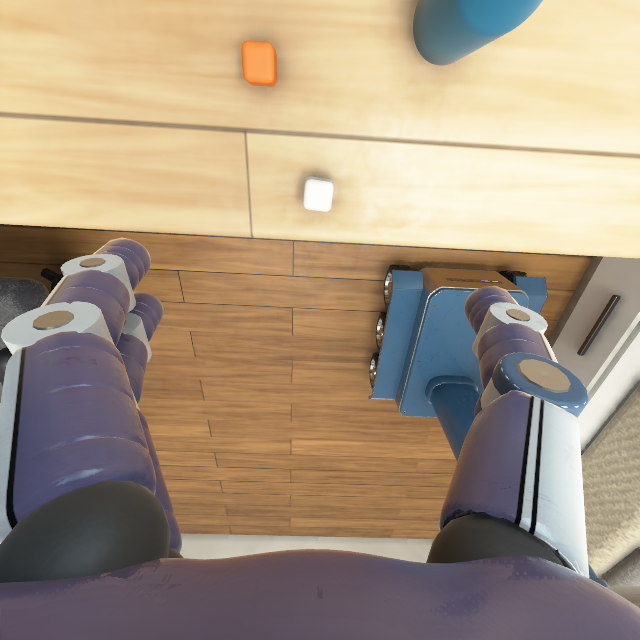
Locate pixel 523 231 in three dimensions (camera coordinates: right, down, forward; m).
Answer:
(0.239, -0.104, 0.355)

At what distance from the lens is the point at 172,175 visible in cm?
32.3

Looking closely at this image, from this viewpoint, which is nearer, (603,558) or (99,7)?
(99,7)

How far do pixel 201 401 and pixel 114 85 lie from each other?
145.5 cm

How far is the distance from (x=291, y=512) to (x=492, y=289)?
239.3 cm

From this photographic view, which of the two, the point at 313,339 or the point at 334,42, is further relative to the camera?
the point at 313,339

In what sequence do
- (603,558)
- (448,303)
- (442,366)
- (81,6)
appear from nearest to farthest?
1. (81,6)
2. (448,303)
3. (442,366)
4. (603,558)

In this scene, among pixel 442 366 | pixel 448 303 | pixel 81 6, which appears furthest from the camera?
pixel 442 366

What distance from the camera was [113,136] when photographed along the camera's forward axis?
30.4 centimetres

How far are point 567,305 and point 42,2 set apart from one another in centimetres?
161.1

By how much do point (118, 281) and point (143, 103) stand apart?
0.983 feet

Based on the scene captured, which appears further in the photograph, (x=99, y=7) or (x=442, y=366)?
(x=442, y=366)

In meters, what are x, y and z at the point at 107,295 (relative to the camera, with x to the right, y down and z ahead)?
(-0.058, -0.007, 0.083)

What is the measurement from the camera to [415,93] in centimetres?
28.7

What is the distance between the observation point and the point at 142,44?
268 millimetres

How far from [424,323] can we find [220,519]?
208.8 cm

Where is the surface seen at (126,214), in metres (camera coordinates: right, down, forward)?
(-0.220, -0.120, 0.343)

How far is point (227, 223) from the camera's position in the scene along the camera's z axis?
0.349 metres

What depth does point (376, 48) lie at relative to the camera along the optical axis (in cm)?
27.0

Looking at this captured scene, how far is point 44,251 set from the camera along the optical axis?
1.123 m

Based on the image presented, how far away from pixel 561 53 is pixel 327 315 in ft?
3.410

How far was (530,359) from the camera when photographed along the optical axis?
83 mm

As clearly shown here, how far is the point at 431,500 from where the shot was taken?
6.610 feet
